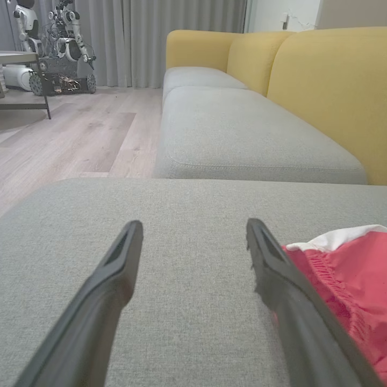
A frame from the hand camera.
Need to know if the spot at pixel x=40, y=47 is further from the camera than the garment at x=375, y=300. (yes/no)
Answer: Yes
Compare the depth of the spot at pixel x=17, y=325 and the spot at pixel x=234, y=46; which is closer to the camera?
Answer: The spot at pixel x=17, y=325.
Report the depth value at the spot at pixel x=137, y=373. (Unit: centimeters) Roughly is fine.
Answer: It's 19 cm away.
Give me the depth of the spot at pixel x=326, y=159. (Unit: centimeters) Roughly is fine.
Answer: Around 69 cm.
Along the viewing direction, how far away is the spot at pixel x=179, y=266, in centimeters? Roughly is fine.
Answer: The depth is 28 cm.
I'd like the distance from the camera to the spot at pixel x=15, y=18. (Unit: centimeters) Roughly is fine.
Answer: About 280 cm from the camera.
Judging from the image, how far is the spot at pixel x=137, y=373 from the garment at x=375, y=300, in centimeters? Roughly is fine.
Answer: approx 20 cm
